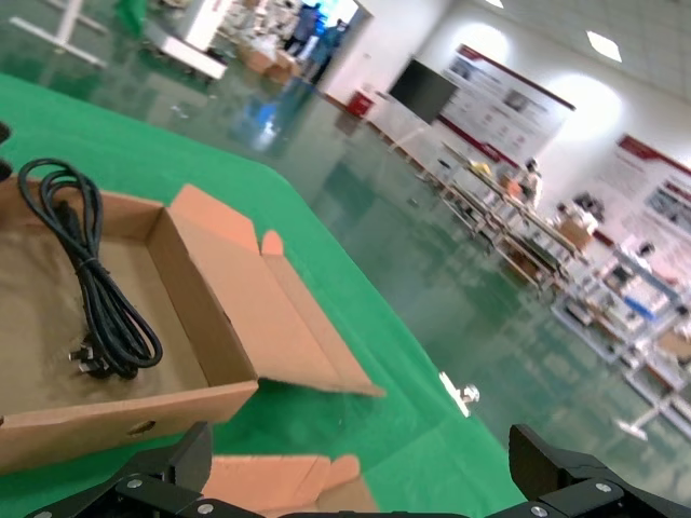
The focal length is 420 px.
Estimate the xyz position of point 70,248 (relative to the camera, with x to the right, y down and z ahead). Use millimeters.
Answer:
(-240, -11, 364)

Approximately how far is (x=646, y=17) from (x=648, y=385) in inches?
139.55

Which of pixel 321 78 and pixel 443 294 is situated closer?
pixel 443 294

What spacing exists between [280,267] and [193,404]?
0.331m

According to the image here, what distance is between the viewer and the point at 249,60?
5.691 metres

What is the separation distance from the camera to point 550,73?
17.081ft

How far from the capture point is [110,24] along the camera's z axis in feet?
13.771

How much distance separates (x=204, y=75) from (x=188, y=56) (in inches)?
10.34

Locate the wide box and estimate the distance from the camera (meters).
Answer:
(205, 312), 0.404 meters

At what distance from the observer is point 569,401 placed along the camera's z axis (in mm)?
2688

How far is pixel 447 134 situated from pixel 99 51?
410.0 centimetres

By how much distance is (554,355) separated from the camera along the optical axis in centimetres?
321.8

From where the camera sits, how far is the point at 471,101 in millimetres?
5645

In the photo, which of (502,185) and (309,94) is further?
(309,94)

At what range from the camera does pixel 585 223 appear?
417.9cm

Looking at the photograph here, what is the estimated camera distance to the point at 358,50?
656.3 cm

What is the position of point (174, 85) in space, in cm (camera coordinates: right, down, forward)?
(-162.3, -164.1, 393.2)

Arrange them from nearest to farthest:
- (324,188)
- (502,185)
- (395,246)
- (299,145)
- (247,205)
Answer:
1. (247,205)
2. (395,246)
3. (324,188)
4. (299,145)
5. (502,185)
